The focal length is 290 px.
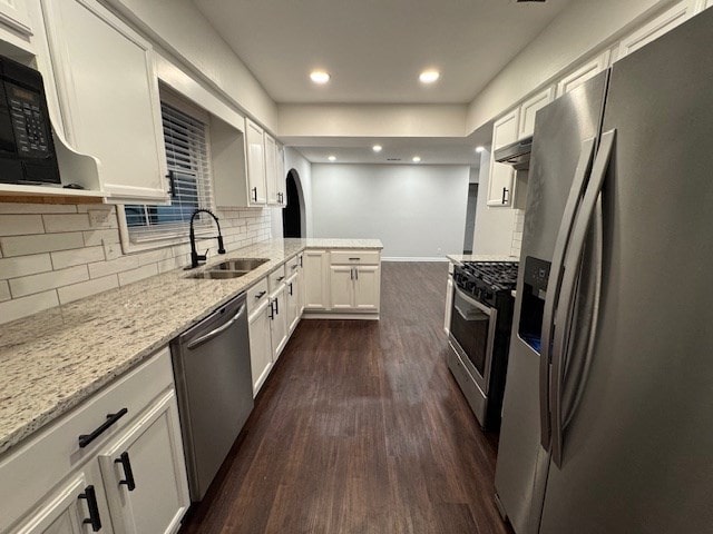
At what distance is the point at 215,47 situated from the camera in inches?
84.8

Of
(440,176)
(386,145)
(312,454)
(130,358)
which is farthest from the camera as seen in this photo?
(440,176)

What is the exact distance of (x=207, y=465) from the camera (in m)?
1.32

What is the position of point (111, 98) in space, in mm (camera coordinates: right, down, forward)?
(-1053, -726, 1262)

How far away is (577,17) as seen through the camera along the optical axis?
174 centimetres

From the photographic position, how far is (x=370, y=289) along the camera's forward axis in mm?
3514

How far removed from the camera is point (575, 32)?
1.77 metres

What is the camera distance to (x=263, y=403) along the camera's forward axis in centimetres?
209

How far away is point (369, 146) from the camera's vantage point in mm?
4484

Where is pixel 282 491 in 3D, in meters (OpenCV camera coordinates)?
(-0.37, 1.11, 1.45)

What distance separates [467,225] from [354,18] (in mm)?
8300

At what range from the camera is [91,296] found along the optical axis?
1.44 metres

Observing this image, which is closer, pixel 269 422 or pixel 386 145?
pixel 269 422

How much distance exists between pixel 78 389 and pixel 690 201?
1.39m

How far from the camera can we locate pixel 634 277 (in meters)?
0.66

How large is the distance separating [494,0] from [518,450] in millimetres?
2469

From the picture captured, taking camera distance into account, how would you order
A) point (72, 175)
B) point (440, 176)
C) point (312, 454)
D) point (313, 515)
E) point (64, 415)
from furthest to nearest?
point (440, 176) → point (312, 454) → point (313, 515) → point (72, 175) → point (64, 415)

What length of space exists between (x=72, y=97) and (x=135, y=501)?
4.68 feet

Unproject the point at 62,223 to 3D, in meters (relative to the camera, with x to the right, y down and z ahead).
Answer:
(-1.31, -0.20, 1.31)

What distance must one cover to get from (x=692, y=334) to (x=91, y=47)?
2065mm

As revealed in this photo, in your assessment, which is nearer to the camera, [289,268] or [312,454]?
[312,454]

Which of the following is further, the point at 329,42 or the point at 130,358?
the point at 329,42

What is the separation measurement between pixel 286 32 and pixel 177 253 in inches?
71.9
